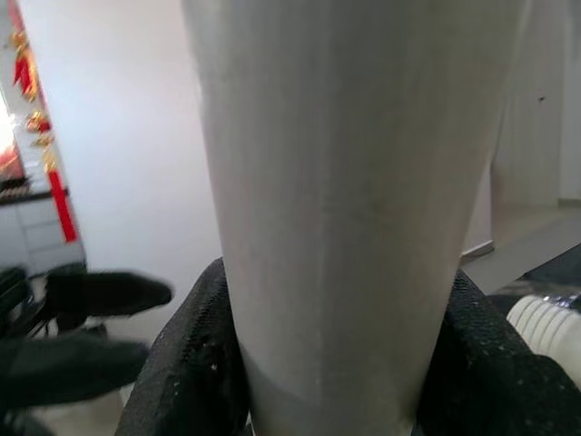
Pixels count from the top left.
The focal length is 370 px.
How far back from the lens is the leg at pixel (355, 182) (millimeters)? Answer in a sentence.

Along the camera's viewing axis, the leg at pixel (355, 182) is 52 millimeters out.

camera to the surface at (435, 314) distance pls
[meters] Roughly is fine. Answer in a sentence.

Seen from the camera, the surface at (435, 314) lies at a depth of 0.06 meters.

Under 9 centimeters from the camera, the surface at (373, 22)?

yes

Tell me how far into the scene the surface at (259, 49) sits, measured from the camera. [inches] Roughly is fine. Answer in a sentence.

The distance between the lens and the surface at (259, 49) is 2 inches.

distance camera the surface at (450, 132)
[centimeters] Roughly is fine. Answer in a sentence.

From the viewpoint of this photo, the surface at (450, 132) is 5 centimeters away.

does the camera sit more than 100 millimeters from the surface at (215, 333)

no

